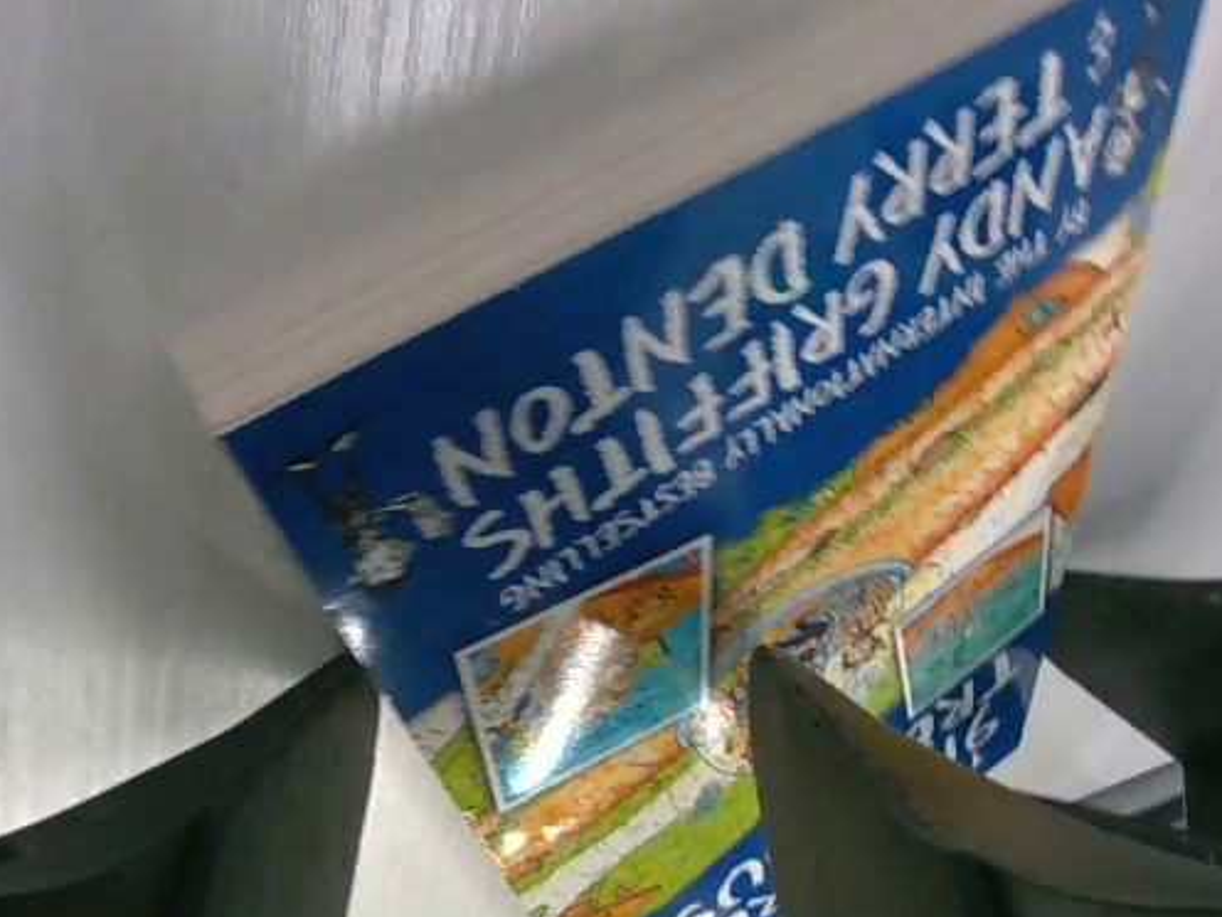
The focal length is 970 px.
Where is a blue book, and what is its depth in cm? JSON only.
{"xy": [732, 378], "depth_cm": 11.5}
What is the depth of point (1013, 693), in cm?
21.4
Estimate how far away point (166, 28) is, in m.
0.087
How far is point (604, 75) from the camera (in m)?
0.110
